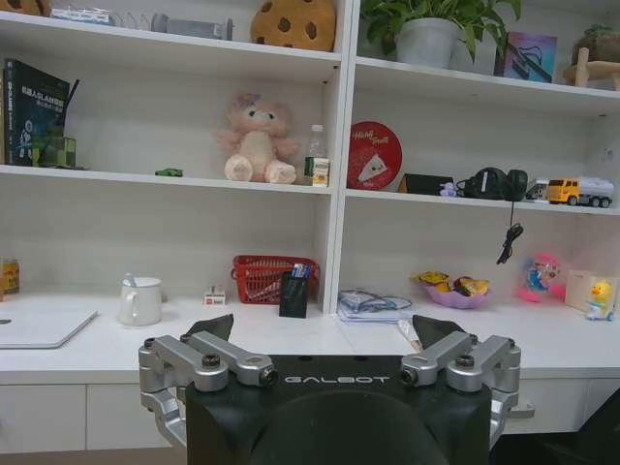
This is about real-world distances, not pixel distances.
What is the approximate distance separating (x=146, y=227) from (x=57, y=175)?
31.7cm

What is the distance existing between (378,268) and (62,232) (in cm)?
100.8

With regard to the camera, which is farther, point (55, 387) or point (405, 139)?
point (405, 139)

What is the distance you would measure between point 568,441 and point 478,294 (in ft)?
1.433

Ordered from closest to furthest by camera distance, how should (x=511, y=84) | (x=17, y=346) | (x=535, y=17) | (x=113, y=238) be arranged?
(x=17, y=346) → (x=511, y=84) → (x=113, y=238) → (x=535, y=17)

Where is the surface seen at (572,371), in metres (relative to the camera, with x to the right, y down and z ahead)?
(0.565, 0.289, 0.796)

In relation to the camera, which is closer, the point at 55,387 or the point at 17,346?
the point at 55,387

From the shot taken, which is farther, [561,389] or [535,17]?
[535,17]

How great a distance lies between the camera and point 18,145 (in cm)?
94.3

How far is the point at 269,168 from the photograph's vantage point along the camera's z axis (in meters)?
1.052

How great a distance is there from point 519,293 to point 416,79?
0.848 metres

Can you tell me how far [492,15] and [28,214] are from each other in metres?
1.451

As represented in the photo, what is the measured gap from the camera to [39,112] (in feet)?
3.285

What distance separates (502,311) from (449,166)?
1.661ft

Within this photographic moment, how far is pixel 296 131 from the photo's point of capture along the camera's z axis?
1205 mm

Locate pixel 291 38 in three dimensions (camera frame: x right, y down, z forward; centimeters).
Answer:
(-4.0, -55.2, 105.6)

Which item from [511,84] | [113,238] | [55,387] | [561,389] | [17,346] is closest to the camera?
[55,387]

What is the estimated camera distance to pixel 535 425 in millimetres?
803

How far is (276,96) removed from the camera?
1184 mm

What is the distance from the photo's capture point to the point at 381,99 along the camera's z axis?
1234 millimetres

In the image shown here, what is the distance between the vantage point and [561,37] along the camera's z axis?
1.276 meters

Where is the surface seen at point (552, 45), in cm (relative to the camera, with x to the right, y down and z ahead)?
(74.7, -57.6, 113.4)

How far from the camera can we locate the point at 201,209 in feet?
3.916
